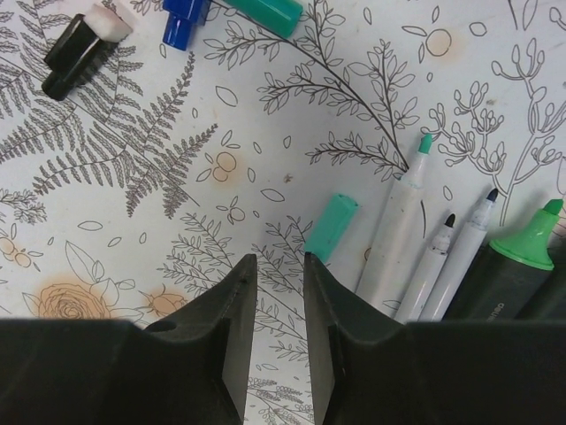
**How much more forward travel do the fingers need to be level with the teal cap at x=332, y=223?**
About 10 millimetres

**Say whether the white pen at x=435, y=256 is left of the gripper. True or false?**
False

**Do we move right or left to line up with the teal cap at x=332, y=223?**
Right

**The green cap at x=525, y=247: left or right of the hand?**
Right

